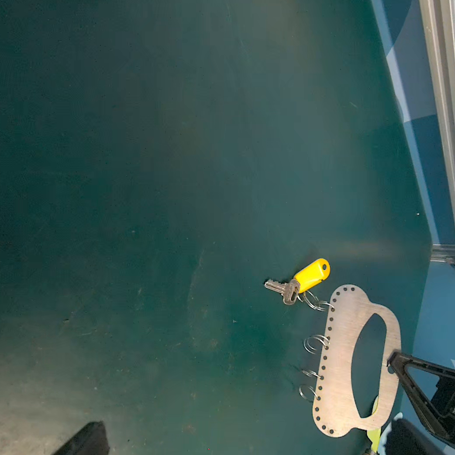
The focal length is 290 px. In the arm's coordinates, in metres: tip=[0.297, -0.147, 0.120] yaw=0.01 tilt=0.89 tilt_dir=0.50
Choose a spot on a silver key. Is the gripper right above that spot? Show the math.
Silver key: pixel (288, 289)
Spot straight below the gripper: (101, 343)
Offset right in the picture ≈ 0.174 m
Offset up in the picture ≈ 0.005 m
Picture right, in the arm's axes = (cos(yaw), sin(yaw)) = (cos(0.01), sin(0.01)) = (1.000, 0.010)
Picture up, in the arm's axes = (-sin(yaw), cos(yaw)) = (-0.010, 1.000)
Move = offset right × picture right + offset up × picture up = 0.174 × (1.000, 0.010) + 0.005 × (-0.010, 1.000) = (0.174, 0.007) m
New position = tip + move = (0.297, -0.147) + (0.174, 0.007) = (0.471, -0.140) m
Length of the move = √(0.174² + 0.007²) = 0.174 m
Lined up (within 0.02 m)? 0.174 ≥ 0.02, so no
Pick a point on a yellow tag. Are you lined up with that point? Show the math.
Yellow tag: pixel (314, 273)
Spot straight below the gripper: (101, 343)
Offset right in the picture ≈ 0.198 m
Offset up in the picture ≈ 0.019 m
Picture right, in the arm's axes = (cos(yaw), sin(yaw)) = (cos(0.01), sin(0.01)) = (1.000, 0.010)
Picture up, in the arm's axes = (-sin(yaw), cos(yaw)) = (-0.010, 1.000)
Move = offset right × picture right + offset up × picture up = 0.198 × (1.000, 0.010) + 0.019 × (-0.010, 1.000) = (0.198, 0.021) m
New position = tip + move = (0.297, -0.147) + (0.198, 0.021) = (0.495, -0.126) m
Length of the move = √(0.198² + 0.021²) = 0.199 m
Lined up (within 0.02 m)? 0.199 ≥ 0.02, so no
